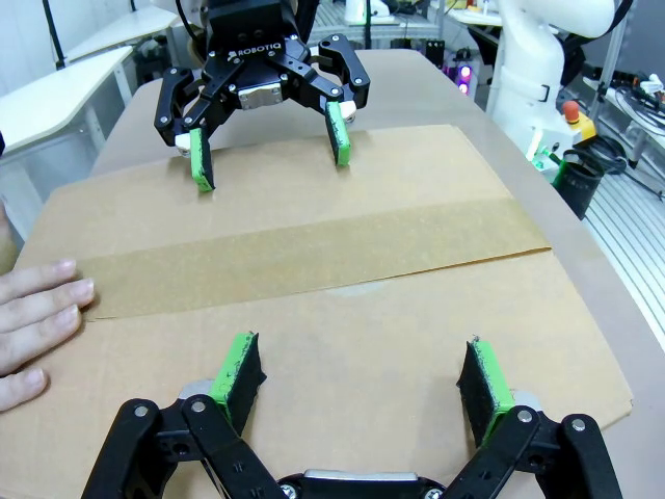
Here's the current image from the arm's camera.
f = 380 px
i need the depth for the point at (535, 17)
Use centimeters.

about 45.6 centimeters

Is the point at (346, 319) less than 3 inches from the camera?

nope

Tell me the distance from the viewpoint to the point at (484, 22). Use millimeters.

about 1348 millimeters

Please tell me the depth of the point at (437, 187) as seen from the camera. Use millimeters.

about 226 millimeters

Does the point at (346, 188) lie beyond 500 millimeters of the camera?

nope

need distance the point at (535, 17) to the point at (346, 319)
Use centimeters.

about 59.4 centimeters

